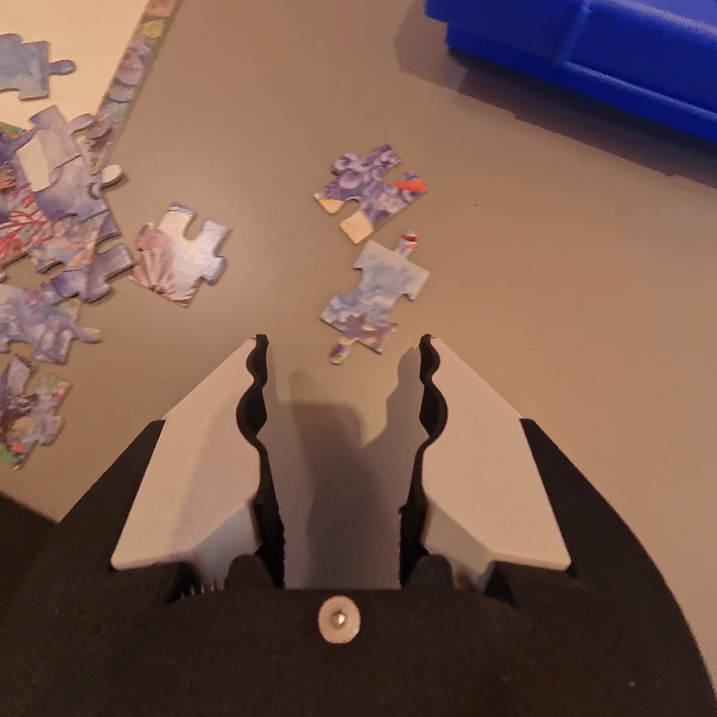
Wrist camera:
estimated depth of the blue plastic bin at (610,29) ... 15 centimetres
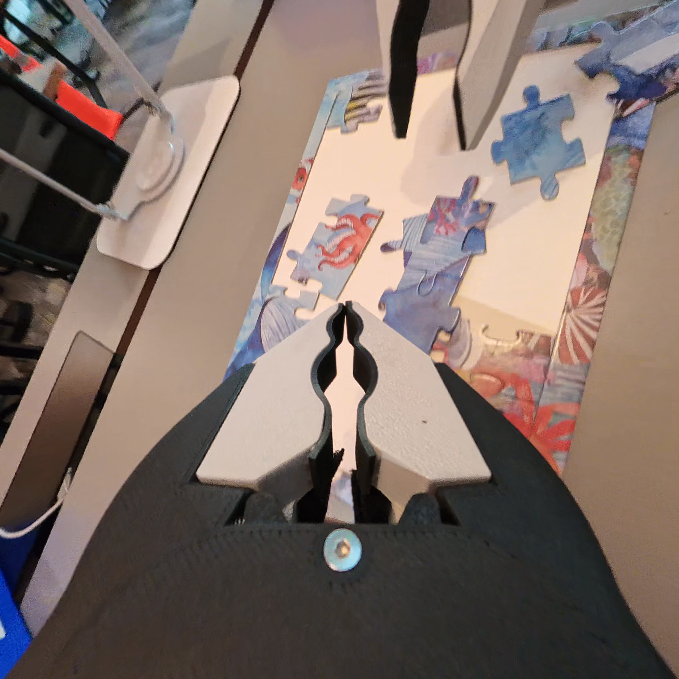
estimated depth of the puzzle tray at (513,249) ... 16 centimetres
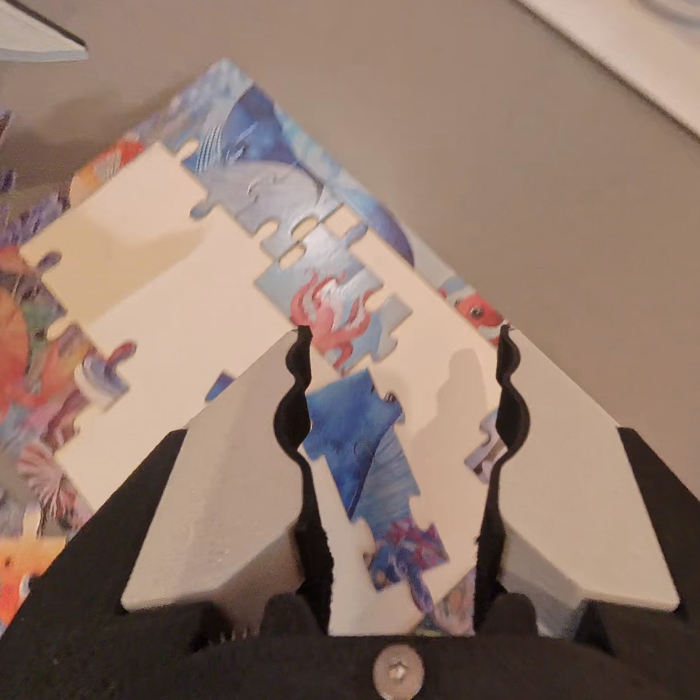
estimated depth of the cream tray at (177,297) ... 24 centimetres
